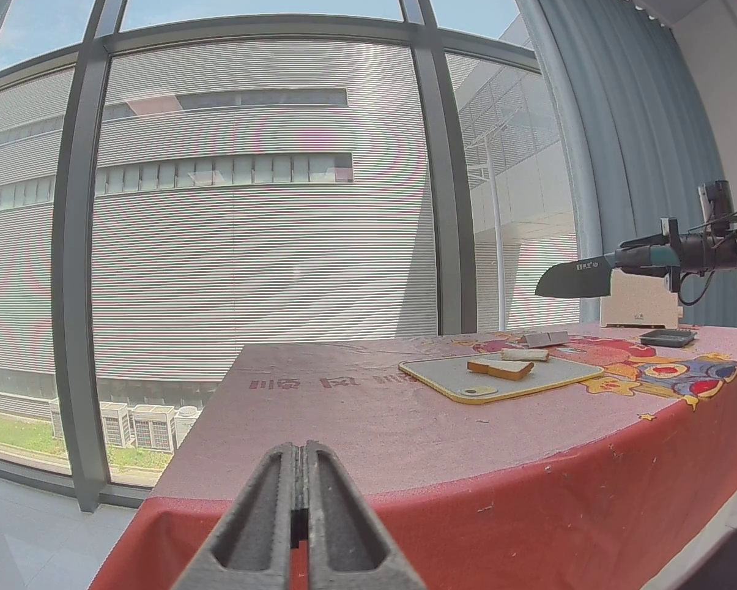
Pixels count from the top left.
Query: how far behind pixel 227,474, depth-wise, is pixel 263,153 in cm? Digits only.
Result: 96.7
Query: Please estimate how far pixel 263,153 lies from pixel 288,196. [cm] Digits only.
Result: 20.8
Query: So how far away from us is pixel 81,34 in this picture in cm? Digits only.
Result: 82.7
Query: Estimate the distance that separates pixel 32,479 and pixel 81,34. [cm] Digits only.
Result: 220.0
Query: Judge whether pixel 32,479 lies more than 43 cm away from the camera.
Result: yes
Query: How far is it from pixel 227,474 over to pixel 158,284 in cm? Digits only.
Result: 114.6
